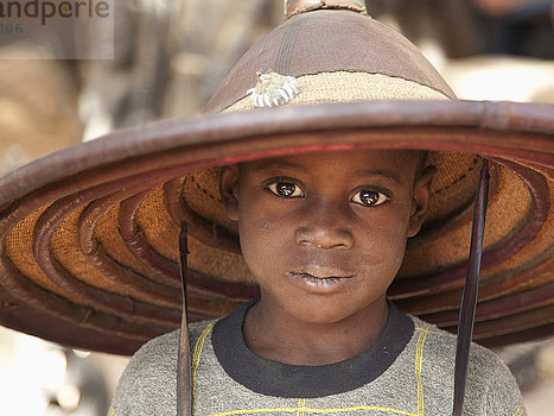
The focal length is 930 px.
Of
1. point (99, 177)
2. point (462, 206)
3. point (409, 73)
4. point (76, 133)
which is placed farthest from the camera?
point (76, 133)

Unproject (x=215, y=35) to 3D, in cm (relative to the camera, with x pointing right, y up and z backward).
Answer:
(-25, 69, -370)

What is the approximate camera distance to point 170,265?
60.2 inches

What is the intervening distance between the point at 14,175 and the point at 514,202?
2.52 ft

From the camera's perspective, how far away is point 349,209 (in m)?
1.26

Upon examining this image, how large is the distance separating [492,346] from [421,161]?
45cm

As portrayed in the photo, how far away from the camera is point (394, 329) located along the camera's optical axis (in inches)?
54.0

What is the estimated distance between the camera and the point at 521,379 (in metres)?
3.30

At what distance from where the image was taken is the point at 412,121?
0.88 m

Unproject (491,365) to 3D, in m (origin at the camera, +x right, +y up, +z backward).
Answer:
(0.31, -0.23, -1.34)

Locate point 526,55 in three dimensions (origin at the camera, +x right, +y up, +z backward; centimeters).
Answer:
(150, 92, -558)

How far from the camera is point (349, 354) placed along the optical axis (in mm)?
1361

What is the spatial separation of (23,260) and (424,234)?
0.65 m

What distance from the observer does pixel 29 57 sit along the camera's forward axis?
4052 millimetres

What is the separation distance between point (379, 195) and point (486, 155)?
0.18 m

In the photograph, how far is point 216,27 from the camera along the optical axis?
12.2ft

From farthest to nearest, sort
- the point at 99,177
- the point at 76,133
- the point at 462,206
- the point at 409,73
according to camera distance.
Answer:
the point at 76,133, the point at 462,206, the point at 409,73, the point at 99,177

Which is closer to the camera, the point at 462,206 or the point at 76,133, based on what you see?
the point at 462,206

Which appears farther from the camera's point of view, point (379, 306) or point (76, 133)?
point (76, 133)

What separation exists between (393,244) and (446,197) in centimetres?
27

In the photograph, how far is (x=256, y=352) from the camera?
4.55ft

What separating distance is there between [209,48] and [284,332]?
96.2 inches

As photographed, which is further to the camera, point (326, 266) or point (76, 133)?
point (76, 133)
